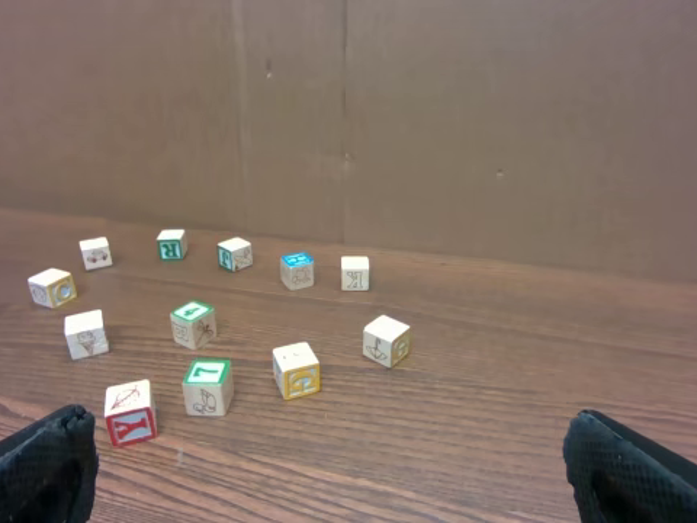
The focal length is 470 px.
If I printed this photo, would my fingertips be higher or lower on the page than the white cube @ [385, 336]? Lower
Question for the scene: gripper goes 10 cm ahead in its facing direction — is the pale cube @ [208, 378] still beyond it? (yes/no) Yes
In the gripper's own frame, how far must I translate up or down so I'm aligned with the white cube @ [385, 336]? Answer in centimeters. down 15.6
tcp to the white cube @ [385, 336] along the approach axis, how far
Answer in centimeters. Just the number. 26.8
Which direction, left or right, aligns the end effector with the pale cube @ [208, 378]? left
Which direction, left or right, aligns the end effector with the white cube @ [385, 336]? right
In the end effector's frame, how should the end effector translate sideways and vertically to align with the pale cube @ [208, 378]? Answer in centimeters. left 9.9, then down 15.2
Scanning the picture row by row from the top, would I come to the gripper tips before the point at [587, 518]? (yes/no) Yes
